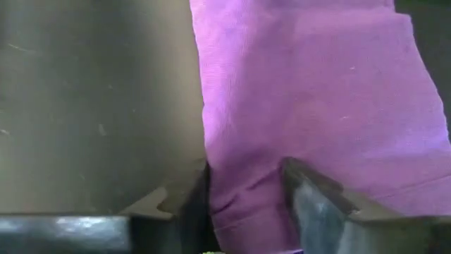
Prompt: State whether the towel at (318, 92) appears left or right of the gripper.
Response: right

